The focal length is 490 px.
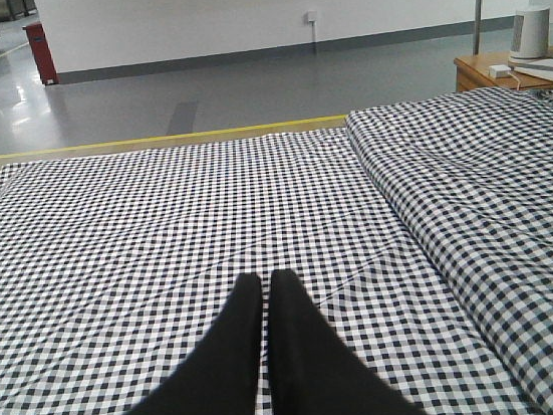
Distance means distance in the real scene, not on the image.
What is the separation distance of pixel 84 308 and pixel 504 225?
703 mm

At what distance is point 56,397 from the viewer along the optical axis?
693 mm

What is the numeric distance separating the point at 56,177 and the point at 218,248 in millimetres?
681

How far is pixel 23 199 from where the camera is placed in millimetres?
1281

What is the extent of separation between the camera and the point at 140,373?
28.20 inches

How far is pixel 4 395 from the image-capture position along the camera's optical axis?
2.312 ft

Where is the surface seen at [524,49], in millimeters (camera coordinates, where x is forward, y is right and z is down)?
(1827, 906, -578)

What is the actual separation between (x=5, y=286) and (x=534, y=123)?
1148 millimetres

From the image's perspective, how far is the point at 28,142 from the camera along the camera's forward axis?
11.234 feet

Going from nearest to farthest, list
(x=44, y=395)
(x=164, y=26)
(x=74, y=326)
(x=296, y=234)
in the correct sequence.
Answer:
(x=44, y=395), (x=74, y=326), (x=296, y=234), (x=164, y=26)

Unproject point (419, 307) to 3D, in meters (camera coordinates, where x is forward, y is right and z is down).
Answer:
(0.766, 0.214, 0.151)

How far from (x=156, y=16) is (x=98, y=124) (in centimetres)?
153.7

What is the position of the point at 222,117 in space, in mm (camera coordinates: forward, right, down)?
(3380, -373, -621)

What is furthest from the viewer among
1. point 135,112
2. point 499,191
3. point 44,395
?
point 135,112

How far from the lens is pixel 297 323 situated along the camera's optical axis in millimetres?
93

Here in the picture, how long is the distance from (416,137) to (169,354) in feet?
2.582

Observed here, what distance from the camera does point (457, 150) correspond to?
44.22 inches

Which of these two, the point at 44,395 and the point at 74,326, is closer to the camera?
the point at 44,395

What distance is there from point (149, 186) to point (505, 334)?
902 mm

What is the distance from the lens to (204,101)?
3.735 metres

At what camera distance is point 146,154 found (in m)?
1.487

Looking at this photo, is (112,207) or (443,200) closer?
(443,200)

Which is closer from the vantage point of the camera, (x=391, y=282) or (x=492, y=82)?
(x=391, y=282)
